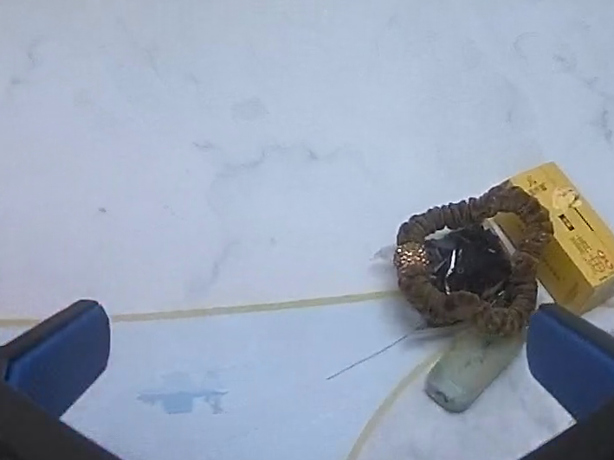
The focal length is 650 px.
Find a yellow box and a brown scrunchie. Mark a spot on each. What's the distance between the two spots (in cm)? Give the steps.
Yellow box: pixel (584, 268), depth ≈ 26.8 cm
Brown scrunchie: pixel (458, 307), depth ≈ 24.9 cm
Difference in the image plane ≈ 6.3 cm
Depth difference = 26.8 - 24.9 = 1.9 cm
Straight-line distance = √(difference in the image plane² + depth difference²) = √(6.3² + 1.9²) = 6.6 cm
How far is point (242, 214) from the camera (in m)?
0.318
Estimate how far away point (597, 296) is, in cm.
27.5
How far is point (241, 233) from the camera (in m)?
0.310
